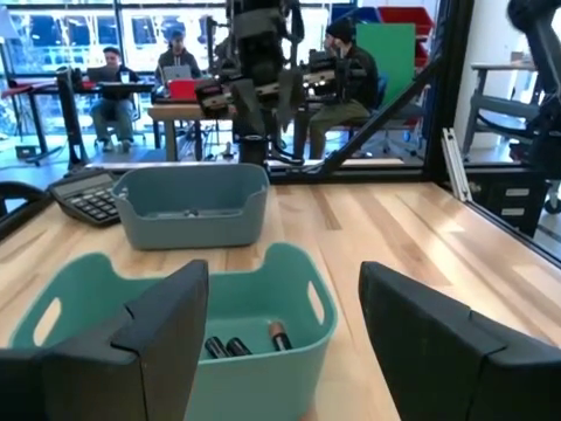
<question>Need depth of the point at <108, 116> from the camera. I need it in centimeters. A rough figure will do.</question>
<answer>341cm.</answer>
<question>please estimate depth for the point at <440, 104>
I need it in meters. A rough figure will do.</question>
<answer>It's about 0.72m away.</answer>
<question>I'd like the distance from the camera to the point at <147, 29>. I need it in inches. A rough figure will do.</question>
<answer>Approximately 138in.</answer>
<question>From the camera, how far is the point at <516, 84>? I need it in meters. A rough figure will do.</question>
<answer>I'd say 3.00m.</answer>
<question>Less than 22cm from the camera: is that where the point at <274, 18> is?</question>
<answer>no</answer>
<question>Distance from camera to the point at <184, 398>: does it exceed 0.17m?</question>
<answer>no</answer>
